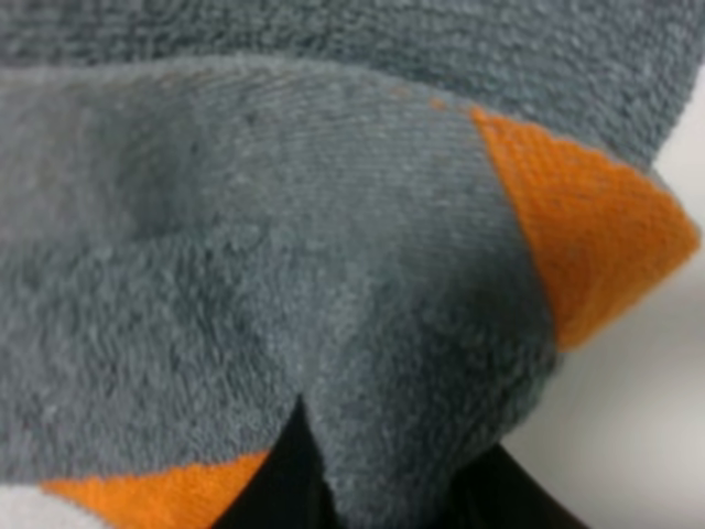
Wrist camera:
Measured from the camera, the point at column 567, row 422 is 5.8 in away.
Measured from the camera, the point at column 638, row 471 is 6.1 in away.
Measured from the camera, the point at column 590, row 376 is 5.6 in away.
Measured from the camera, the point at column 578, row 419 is 5.8 in away.
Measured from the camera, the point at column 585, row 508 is 6.1 in away.
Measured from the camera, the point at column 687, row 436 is 6.0 in away.
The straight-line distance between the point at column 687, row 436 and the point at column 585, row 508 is 1.1 in.
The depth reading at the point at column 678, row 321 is 5.6 in.
